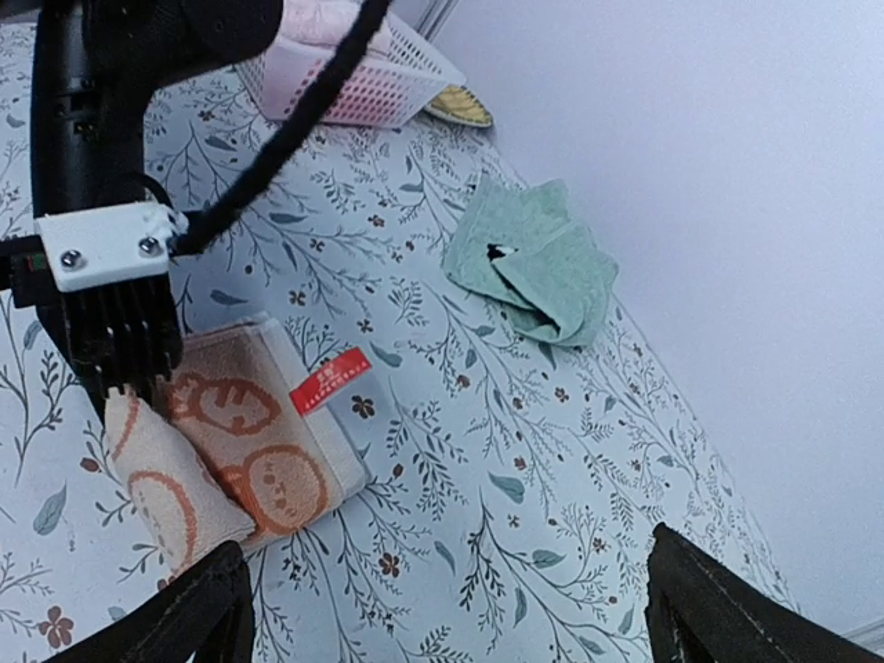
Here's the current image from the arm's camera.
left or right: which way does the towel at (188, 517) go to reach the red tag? Right.
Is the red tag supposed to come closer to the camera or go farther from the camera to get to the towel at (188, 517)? Closer.
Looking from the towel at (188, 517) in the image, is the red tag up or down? Up.
